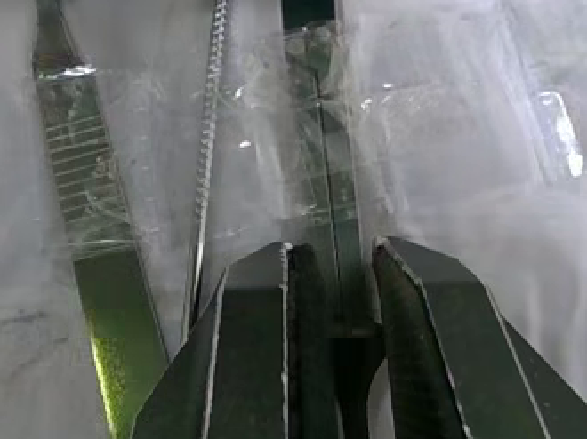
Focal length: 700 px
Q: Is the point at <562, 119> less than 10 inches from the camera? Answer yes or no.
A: Yes
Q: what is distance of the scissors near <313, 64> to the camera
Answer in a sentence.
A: Measured from the camera, the scissors near <313, 64> is 4.7 inches away.
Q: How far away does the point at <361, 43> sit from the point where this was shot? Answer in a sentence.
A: From where the picture was taken, the point at <361, 43> is about 4.8 inches away.
